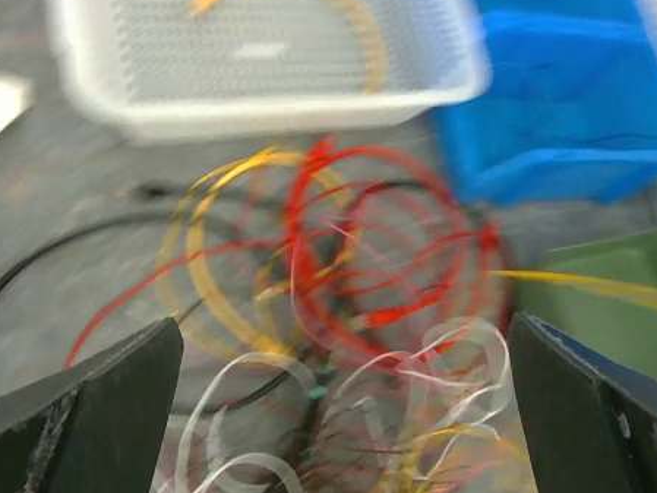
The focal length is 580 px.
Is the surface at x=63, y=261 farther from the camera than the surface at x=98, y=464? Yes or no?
yes
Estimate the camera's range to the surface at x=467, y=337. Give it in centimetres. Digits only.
53.5
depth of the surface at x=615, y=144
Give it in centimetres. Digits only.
64.3
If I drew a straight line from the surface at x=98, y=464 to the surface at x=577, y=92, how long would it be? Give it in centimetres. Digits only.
68.8
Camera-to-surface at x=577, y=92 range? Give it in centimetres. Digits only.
66.2
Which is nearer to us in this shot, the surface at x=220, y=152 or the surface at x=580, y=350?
surface at x=580, y=350
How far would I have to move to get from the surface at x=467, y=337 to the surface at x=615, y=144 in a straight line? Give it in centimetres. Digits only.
30.3
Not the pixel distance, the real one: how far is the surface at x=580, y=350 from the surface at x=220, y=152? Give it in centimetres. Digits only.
46.1
